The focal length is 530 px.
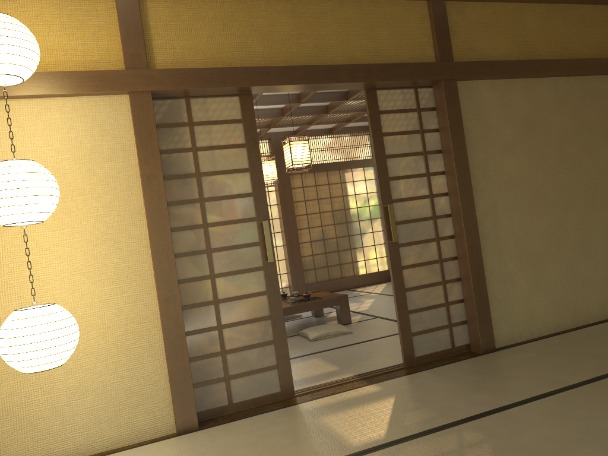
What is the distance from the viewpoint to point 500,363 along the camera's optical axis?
3.89m

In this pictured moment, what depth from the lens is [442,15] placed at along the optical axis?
428 centimetres

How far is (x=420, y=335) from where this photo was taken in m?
4.25

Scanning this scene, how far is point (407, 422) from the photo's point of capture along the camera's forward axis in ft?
9.91

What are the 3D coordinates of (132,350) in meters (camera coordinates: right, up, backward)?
(-1.10, -0.78, -3.36)

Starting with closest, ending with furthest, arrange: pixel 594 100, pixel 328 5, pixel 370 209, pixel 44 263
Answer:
1. pixel 44 263
2. pixel 328 5
3. pixel 594 100
4. pixel 370 209

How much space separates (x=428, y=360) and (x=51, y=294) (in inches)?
111

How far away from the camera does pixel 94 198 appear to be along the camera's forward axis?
10.9ft

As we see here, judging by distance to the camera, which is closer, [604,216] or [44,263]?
[44,263]

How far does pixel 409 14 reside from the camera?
167 inches

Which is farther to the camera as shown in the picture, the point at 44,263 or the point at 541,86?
the point at 541,86

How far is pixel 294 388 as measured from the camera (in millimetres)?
3847

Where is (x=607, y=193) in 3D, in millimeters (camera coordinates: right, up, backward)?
(2802, 321, -4867)

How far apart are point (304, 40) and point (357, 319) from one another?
3.67 metres

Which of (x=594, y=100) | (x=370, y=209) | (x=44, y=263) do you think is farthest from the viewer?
(x=370, y=209)

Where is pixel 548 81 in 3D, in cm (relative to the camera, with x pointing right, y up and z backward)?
(219, 131, -470)

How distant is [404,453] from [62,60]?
3.05m

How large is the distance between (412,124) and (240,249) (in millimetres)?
1772

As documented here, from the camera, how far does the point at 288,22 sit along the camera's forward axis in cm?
386

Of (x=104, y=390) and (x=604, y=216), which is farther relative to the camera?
(x=604, y=216)

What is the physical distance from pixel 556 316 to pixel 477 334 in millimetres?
866

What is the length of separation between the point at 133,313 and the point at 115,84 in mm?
1468

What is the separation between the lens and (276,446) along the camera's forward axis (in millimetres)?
2950
